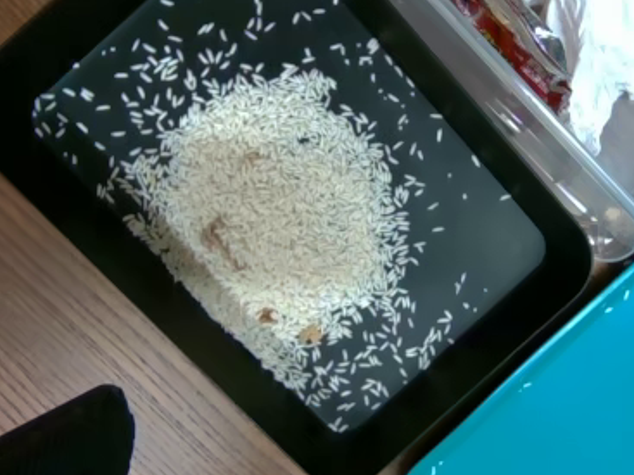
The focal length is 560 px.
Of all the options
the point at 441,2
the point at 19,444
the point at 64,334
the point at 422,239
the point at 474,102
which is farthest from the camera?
the point at 64,334

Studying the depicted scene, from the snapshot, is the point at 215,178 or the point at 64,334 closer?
the point at 215,178

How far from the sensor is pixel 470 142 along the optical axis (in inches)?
11.92

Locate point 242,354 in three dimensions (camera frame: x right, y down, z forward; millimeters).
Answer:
(-40, 65, 325)

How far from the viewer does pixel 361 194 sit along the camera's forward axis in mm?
311

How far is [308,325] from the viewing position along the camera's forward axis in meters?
0.32

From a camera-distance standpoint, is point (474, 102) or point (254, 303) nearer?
point (474, 102)

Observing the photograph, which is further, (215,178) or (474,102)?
(215,178)

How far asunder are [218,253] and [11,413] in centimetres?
14.8

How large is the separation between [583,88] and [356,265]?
0.496 feet

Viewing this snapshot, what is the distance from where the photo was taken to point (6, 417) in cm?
34.4

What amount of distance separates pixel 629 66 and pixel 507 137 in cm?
7.3

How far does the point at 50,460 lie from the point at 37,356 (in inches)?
11.21

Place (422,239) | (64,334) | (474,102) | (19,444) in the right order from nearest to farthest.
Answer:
(19,444)
(474,102)
(422,239)
(64,334)

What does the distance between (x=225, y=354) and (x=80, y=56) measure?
175 millimetres

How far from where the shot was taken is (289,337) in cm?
32.4

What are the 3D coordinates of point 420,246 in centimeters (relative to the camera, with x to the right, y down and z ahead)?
(5.9, 0.5, 31.4)

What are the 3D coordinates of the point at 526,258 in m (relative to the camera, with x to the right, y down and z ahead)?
(0.121, 0.012, 0.312)

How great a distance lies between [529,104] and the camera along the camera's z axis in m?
0.26

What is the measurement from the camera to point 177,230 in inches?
12.57

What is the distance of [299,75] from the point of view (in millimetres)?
305

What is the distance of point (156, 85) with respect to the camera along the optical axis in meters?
0.31

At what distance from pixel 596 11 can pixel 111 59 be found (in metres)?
0.25
